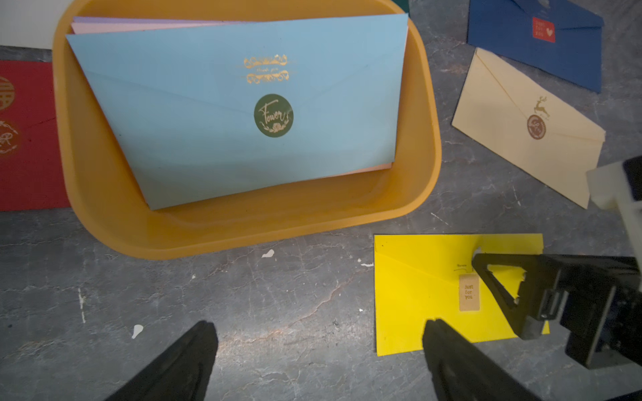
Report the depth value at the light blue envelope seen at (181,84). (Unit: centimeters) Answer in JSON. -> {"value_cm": 15.0}
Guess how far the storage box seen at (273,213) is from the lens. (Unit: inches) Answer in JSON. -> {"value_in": 8.2}
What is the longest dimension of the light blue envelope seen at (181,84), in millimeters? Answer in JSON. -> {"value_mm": 216}
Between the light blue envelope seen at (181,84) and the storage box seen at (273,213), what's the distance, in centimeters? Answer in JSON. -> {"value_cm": 11.3}
